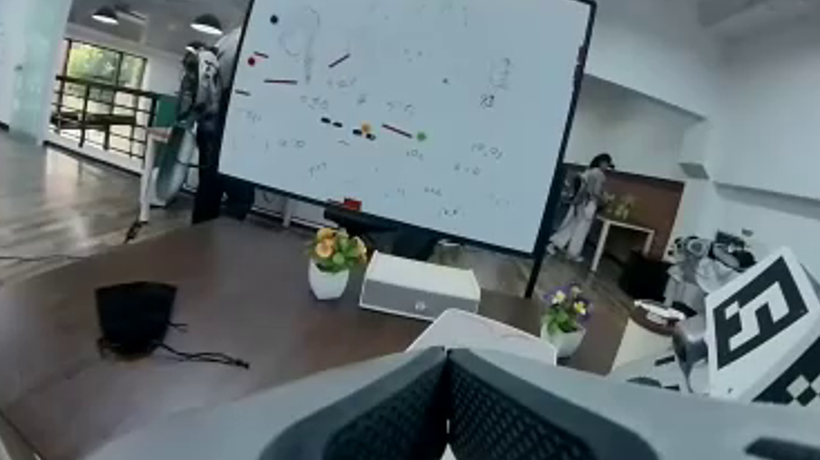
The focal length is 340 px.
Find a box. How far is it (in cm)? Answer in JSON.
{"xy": [412, 289], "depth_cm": 65.9}
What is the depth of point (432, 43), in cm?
102.2
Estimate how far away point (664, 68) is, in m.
3.064
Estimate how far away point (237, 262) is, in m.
0.698
